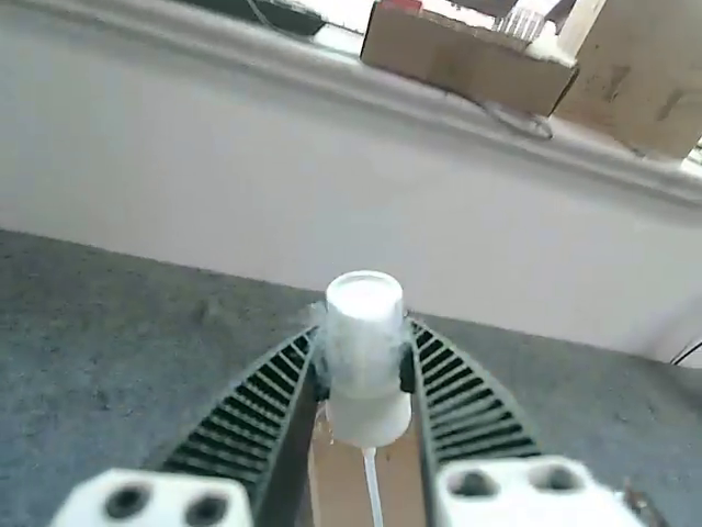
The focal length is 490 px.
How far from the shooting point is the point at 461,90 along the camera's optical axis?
549 millimetres

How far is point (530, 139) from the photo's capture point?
574 millimetres

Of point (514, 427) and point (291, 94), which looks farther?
point (291, 94)

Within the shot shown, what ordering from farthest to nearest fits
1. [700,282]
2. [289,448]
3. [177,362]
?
1. [700,282]
2. [177,362]
3. [289,448]

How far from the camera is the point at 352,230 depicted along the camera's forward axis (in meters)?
0.629

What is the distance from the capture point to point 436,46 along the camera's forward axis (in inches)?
20.58

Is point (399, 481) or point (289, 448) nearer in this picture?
point (289, 448)

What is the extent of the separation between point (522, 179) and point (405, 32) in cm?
22.7

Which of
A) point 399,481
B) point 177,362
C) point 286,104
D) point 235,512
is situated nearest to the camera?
point 235,512

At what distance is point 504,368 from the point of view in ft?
2.178

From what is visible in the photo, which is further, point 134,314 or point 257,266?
point 257,266

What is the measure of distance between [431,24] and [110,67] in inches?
13.15

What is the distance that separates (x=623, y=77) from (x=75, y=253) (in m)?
0.697

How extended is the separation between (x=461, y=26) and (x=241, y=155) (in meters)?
0.274

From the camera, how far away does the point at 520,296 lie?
70.3 cm

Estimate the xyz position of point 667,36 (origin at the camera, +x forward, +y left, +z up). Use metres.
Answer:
(0.584, -0.376, 0.266)

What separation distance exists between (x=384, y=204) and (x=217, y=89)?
0.759 ft

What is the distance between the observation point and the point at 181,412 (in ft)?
1.441

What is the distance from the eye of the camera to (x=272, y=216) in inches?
24.08

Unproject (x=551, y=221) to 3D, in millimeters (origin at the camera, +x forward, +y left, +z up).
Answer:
(643, -261, 53)

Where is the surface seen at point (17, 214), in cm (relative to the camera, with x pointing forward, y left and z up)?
(58.9, 39.5, 5.6)

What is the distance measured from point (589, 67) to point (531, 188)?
0.522 ft

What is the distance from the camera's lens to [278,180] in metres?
0.587
